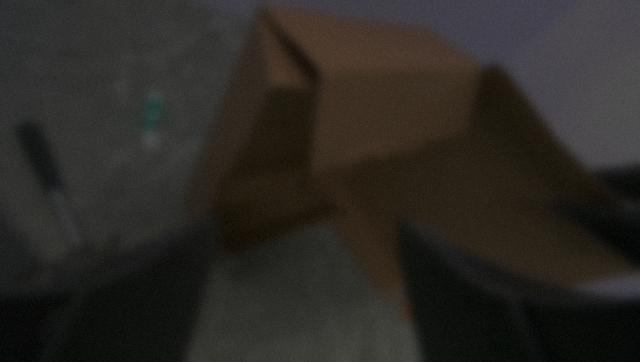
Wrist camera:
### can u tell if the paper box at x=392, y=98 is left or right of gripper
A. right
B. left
A.

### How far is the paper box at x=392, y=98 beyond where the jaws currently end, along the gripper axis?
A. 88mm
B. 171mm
A.

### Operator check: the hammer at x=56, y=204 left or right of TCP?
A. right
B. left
B.

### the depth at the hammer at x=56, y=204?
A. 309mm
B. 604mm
A.

